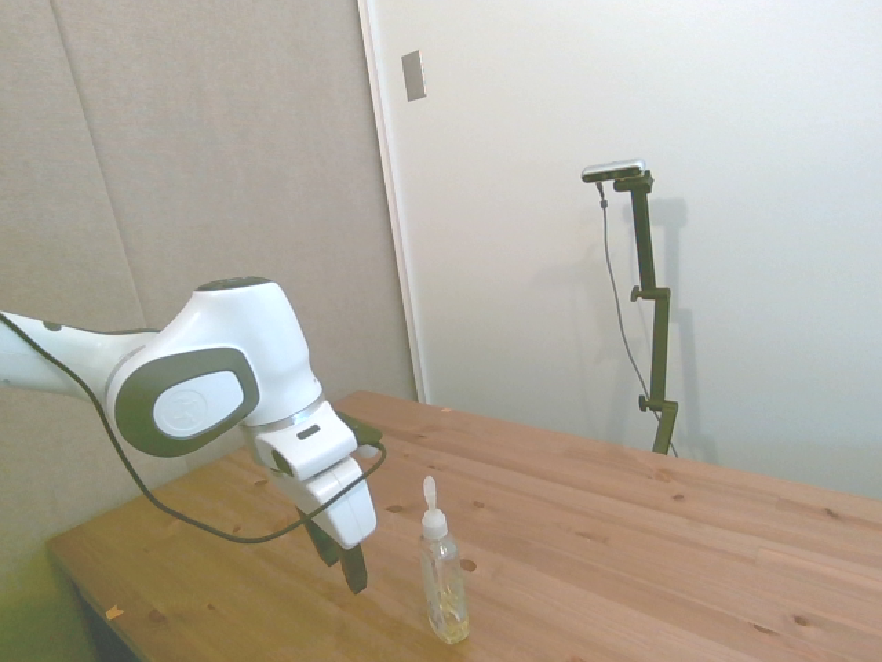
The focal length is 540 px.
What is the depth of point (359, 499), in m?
0.498
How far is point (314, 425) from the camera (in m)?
0.512
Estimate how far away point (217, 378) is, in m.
0.447
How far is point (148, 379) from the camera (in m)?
0.424
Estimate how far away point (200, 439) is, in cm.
44.4
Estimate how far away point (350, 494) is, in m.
0.493
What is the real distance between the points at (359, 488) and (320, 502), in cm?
3.7
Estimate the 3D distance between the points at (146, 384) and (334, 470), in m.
0.173
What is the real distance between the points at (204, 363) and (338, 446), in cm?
13.6
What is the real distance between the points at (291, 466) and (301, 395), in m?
0.070
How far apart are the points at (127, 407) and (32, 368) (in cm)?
11.9
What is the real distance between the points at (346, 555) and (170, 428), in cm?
22.7
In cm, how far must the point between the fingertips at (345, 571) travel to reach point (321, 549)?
4.0
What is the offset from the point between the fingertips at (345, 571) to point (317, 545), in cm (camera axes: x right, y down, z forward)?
-3.5, -2.4, 1.5
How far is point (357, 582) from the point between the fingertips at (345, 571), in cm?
4.7
